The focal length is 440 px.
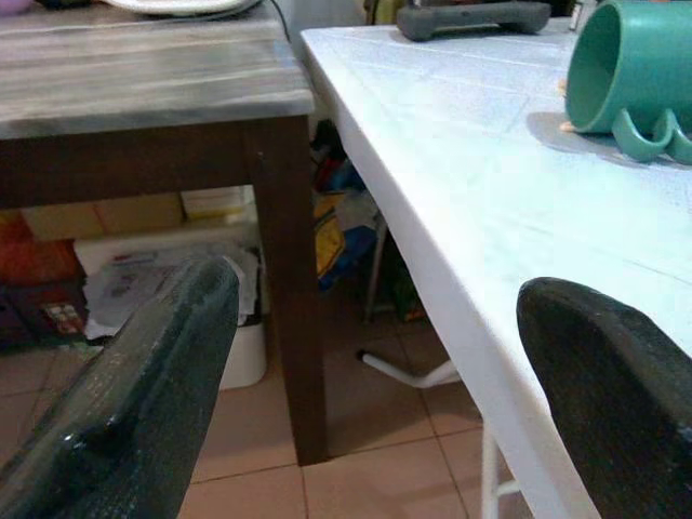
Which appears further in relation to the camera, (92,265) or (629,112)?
(92,265)

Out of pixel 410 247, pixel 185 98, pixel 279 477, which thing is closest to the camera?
pixel 410 247

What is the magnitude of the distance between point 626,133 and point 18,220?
1071 mm

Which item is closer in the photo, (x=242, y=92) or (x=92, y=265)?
(x=242, y=92)

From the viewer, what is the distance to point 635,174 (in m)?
0.265

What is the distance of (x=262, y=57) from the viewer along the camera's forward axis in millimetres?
489

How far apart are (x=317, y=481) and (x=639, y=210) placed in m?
0.784

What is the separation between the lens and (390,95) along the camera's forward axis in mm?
391

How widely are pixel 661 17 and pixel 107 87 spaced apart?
44.2 cm

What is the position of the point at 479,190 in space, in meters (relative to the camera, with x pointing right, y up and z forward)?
(0.074, 0.038, 0.250)

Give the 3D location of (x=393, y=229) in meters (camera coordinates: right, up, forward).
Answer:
(0.025, 0.017, 0.264)

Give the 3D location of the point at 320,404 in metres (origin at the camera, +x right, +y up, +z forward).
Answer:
(-0.051, -0.247, 0.728)

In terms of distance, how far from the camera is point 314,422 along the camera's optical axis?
0.756 meters

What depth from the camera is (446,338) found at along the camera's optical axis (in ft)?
0.647

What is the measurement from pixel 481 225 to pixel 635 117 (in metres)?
0.148

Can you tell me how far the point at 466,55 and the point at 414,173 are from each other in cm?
32.1

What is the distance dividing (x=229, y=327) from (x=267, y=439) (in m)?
0.887

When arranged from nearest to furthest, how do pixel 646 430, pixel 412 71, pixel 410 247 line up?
pixel 646 430 → pixel 410 247 → pixel 412 71

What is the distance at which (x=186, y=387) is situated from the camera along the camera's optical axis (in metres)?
0.070

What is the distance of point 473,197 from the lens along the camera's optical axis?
0.801ft

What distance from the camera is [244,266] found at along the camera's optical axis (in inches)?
35.13

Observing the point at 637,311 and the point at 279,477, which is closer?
the point at 637,311

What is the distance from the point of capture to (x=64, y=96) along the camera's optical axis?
38.3 cm
